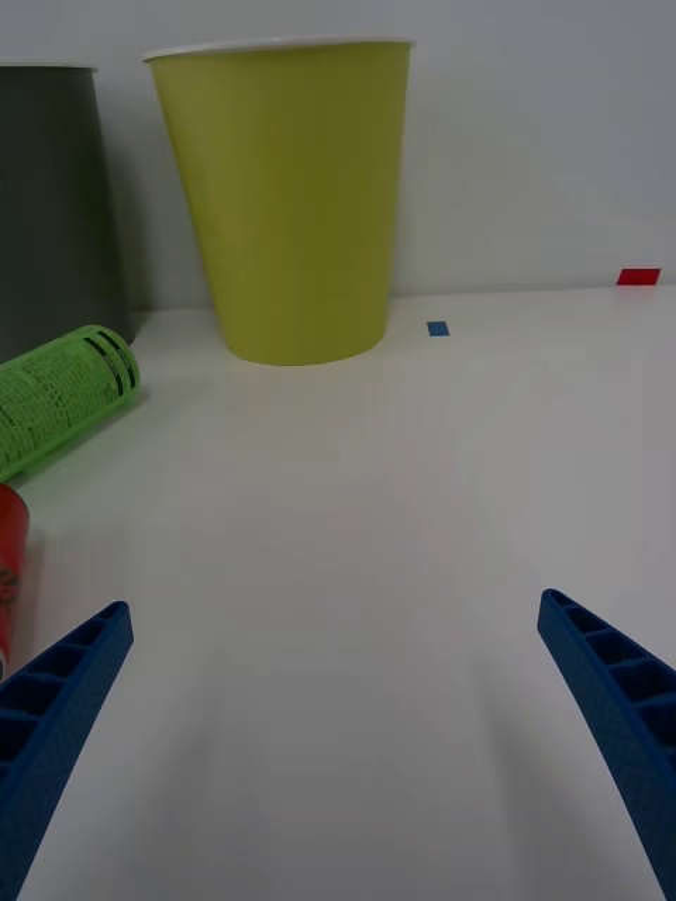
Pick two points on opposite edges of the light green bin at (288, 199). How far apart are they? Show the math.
Physical size ≈ 22.9 cm
Edges: (277, 41), (283, 365)
Size in pixels = √((283 - 277)² + (365 - 41)²) = 324 px
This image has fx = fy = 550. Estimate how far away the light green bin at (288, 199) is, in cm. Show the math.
Distance = focal length · physical size / size in pixels = 550 · 22.9 / 324 = 38.9 cm
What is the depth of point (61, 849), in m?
0.18
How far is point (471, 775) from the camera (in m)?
0.19
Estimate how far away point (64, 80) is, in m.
0.40
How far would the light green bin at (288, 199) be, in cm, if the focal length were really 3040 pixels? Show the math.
Distance = focal length · physical size / size in pixels = 3040 · 22.9 / 324 = 214.9 cm
